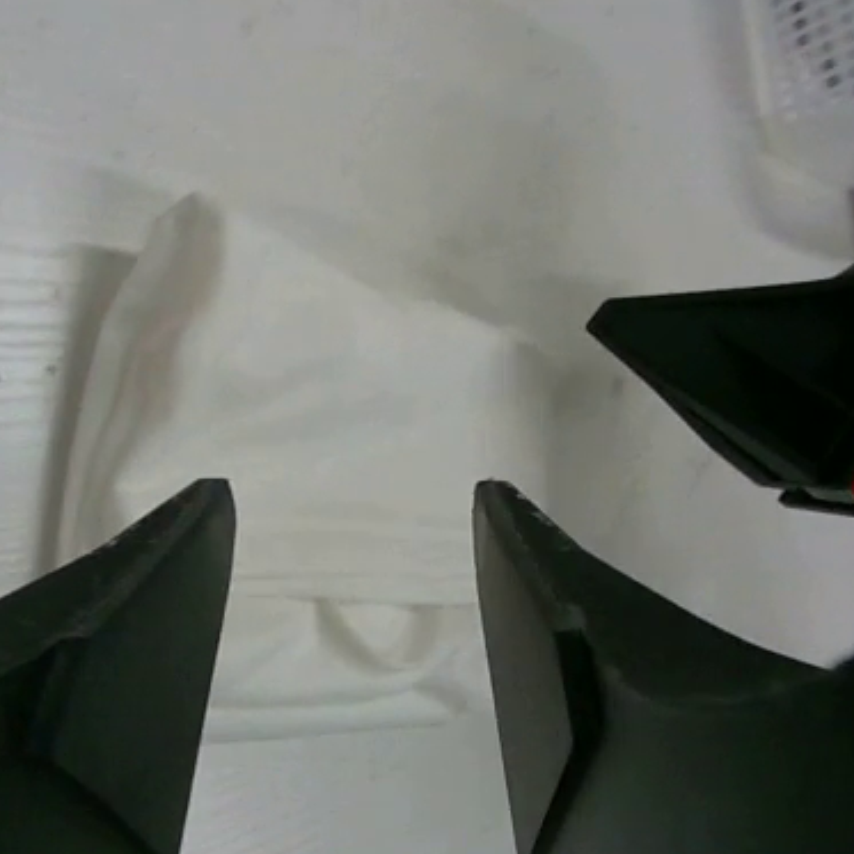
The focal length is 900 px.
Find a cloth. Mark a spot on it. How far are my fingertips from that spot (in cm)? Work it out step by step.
Where the fingertips would meet: at (348, 501), depth ≈ 14.9 cm
Cloth: at (356, 406), depth ≈ 28.3 cm
Forward = object depth - fingertip depth = 28.3 - 14.9 = 13.4 cm
Right of the fingertips ≈ -0.2 cm
Down from the fingertips ≈ -1.5 cm
Straight-line distance = √(forward² + right² + down²) = √(13.4² + (-0.2)² + (-1.5)²) = 13.5 cm
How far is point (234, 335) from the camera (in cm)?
25.1
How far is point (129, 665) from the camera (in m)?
0.093
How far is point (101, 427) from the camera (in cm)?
22.2
